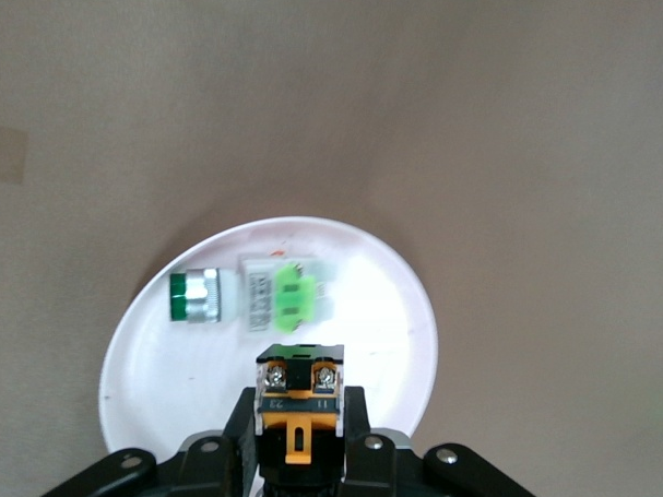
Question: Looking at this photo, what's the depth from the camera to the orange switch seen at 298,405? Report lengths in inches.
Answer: 5.1 inches

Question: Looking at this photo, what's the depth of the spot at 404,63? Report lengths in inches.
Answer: 9.3 inches

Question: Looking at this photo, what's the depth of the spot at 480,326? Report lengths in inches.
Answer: 11.5 inches

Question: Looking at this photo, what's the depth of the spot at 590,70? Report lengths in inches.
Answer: 11.0 inches

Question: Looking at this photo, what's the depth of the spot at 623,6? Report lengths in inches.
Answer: 10.9 inches

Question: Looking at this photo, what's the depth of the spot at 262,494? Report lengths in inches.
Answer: 5.3 inches

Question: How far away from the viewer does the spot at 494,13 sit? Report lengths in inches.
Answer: 9.7 inches

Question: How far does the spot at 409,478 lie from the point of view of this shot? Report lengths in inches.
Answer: 4.3 inches

